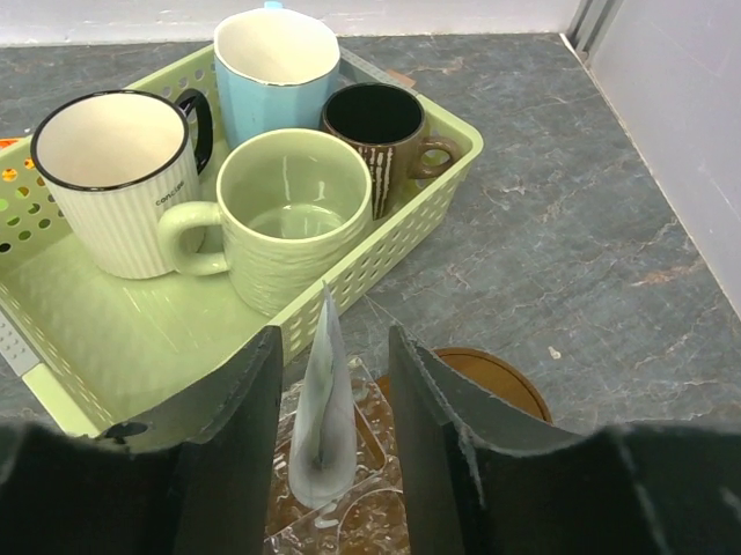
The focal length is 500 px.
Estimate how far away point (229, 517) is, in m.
0.077
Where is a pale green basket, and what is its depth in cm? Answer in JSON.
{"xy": [105, 340], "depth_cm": 32.6}
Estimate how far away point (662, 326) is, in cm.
35.6
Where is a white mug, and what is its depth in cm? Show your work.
Pixel: (119, 164)
Endpoints: (120, 90), (123, 276)
Span in the image = sqrt((123 - 120)^2 + (276 - 90)^2) = 186 px
Actual span: about 12.0 cm
Depth = focal length * actual span / span in the image = 500 * 12.0 / 186 = 32.3 cm
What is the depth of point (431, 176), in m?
0.350
